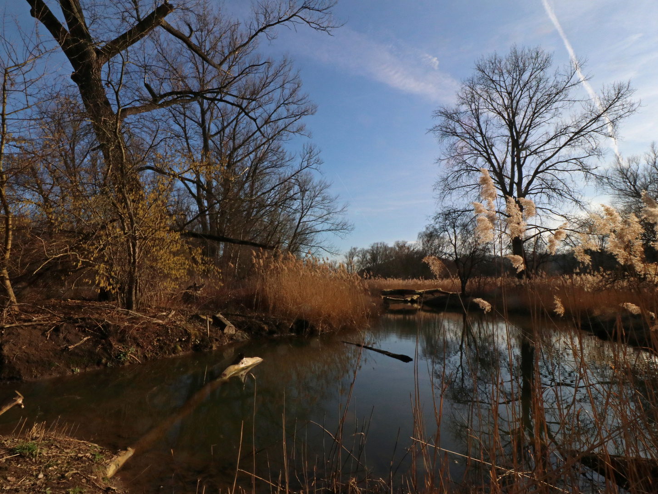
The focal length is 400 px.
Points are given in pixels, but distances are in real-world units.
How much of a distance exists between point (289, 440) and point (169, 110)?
1412cm

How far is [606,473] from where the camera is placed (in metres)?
1.71

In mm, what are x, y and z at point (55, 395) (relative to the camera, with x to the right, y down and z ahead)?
(-3167, 1713, 4572)

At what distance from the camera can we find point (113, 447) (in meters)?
3.28

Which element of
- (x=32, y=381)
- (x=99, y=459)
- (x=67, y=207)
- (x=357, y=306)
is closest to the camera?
(x=99, y=459)

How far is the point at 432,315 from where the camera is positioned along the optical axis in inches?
522

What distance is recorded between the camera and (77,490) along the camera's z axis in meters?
2.37

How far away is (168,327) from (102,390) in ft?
7.14

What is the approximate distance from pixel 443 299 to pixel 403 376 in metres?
11.2

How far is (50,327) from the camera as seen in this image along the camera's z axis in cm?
569

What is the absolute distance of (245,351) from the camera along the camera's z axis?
7324mm

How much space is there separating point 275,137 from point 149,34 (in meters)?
7.78

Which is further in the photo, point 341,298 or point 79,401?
point 341,298

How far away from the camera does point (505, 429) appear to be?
12.3 ft

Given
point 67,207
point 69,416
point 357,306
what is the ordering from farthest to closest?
1. point 357,306
2. point 67,207
3. point 69,416

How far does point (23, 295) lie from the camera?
6350 millimetres

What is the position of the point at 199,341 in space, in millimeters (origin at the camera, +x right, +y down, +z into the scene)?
(-2374, 1742, 7301)

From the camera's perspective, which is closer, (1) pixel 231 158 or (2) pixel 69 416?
(2) pixel 69 416

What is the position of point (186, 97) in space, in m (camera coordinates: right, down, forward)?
(-3.60, -3.76, 9.99)

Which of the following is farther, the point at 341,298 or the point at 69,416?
the point at 341,298

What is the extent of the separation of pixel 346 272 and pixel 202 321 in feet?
13.8

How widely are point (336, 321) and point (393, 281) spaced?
10696mm

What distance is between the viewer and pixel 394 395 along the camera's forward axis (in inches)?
196
